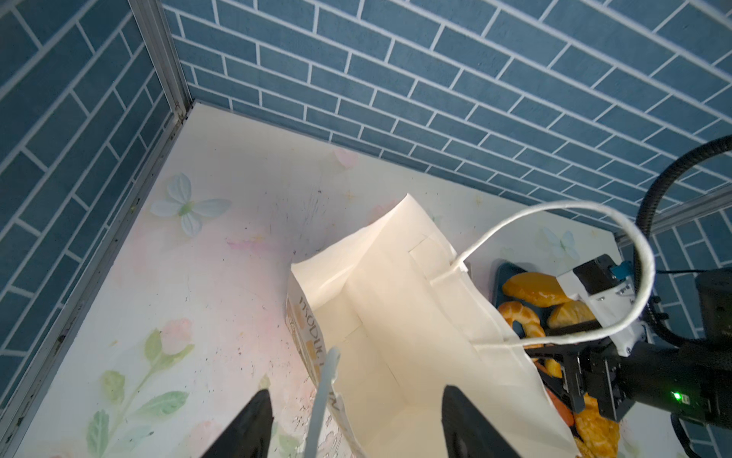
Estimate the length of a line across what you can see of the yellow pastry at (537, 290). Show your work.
Physical size ≈ 6.7 cm
Endpoints: (533, 304), (543, 273)
Size in the image = √((543 − 533)² + (304 − 273)²) = 33 px
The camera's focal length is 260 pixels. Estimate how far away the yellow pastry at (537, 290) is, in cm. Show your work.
Depth = focal length × physical size / size in the image = 260 × 6.7 / 33 = 52.8 cm
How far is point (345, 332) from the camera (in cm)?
42.1
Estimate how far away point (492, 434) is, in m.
0.068
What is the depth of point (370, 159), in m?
0.591
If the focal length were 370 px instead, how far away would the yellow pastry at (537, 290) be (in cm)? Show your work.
Depth = focal length × physical size / size in the image = 370 × 6.7 / 33 = 75.1 cm
